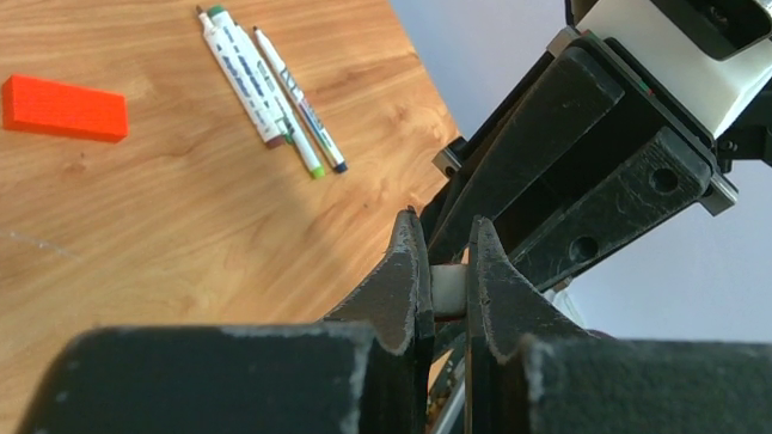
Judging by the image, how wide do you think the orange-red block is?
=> About 1.0 inches.
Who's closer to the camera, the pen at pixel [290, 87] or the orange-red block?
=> The orange-red block.
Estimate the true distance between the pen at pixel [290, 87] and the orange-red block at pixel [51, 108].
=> About 6.7 inches.
